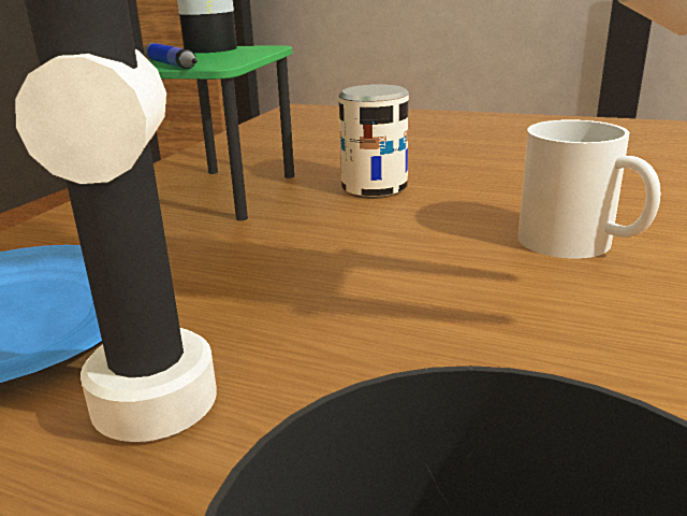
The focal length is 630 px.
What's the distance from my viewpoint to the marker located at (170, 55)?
It's 0.594 m away.
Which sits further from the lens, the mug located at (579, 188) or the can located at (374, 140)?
Probably the can.
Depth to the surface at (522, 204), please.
Close to 0.562 m.
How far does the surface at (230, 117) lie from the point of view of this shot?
I'd say 0.599 m.
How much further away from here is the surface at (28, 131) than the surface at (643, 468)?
Around 0.049 m deeper.
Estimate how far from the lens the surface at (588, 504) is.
Roughly 0.244 m from the viewpoint.
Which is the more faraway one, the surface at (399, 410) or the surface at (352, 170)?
The farther one is the surface at (352, 170).
